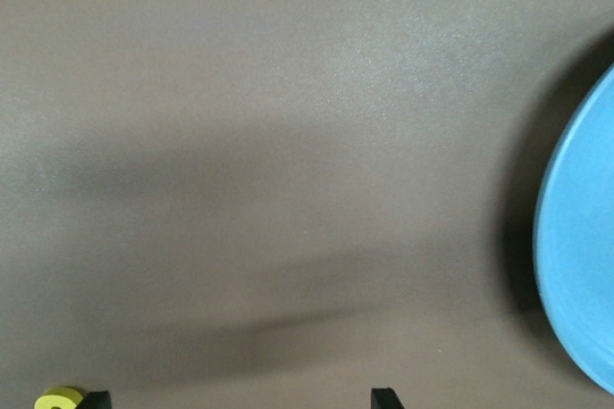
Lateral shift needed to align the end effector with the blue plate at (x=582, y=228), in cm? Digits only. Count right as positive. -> +15.6
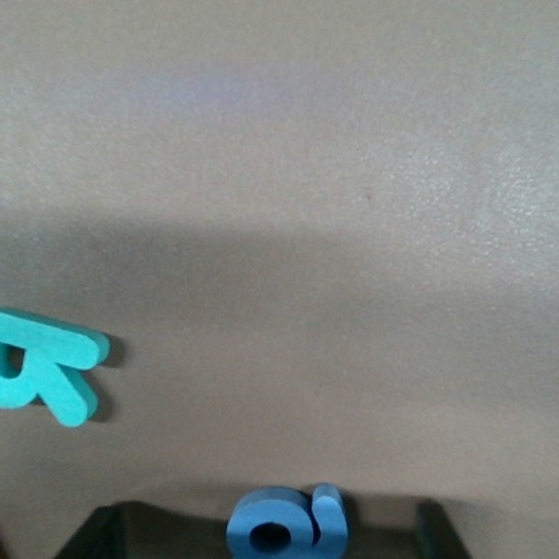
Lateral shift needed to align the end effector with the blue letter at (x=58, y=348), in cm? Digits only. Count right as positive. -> -5.4
